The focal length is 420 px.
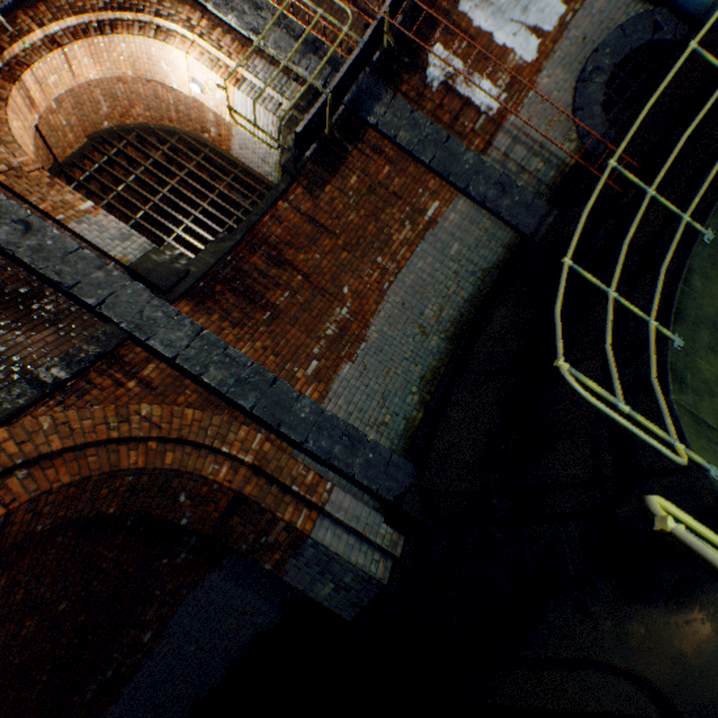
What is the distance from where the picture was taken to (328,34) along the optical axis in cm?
735

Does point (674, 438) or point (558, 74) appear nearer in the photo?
point (674, 438)

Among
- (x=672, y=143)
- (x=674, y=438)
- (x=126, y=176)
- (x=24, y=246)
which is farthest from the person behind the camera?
(x=126, y=176)

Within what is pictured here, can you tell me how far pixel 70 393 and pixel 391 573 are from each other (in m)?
4.19

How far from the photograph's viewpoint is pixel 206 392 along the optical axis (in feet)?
17.7

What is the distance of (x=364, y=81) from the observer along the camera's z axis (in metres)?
7.27

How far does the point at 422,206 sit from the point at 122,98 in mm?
7021

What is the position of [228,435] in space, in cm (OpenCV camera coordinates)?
(-155, 91, 503)

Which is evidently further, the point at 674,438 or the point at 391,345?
the point at 391,345

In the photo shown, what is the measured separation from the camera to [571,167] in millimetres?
7590

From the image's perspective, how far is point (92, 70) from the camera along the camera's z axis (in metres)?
7.46

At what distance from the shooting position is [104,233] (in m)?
5.85

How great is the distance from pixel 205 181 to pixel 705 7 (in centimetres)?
967

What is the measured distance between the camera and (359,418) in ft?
20.3

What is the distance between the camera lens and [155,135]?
994 cm

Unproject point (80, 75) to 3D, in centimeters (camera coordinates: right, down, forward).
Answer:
(-500, -510, 742)

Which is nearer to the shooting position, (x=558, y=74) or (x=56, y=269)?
(x=56, y=269)

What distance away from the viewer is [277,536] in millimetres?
5060

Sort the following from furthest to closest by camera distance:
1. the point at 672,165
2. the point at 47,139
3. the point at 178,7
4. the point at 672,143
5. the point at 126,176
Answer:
the point at 126,176 → the point at 47,139 → the point at 178,7 → the point at 672,143 → the point at 672,165

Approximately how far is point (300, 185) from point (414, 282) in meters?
2.62

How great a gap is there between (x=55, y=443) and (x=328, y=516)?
299 centimetres

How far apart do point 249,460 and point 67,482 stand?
5.79 feet

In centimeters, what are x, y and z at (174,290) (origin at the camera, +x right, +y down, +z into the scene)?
(-259, -97, 589)
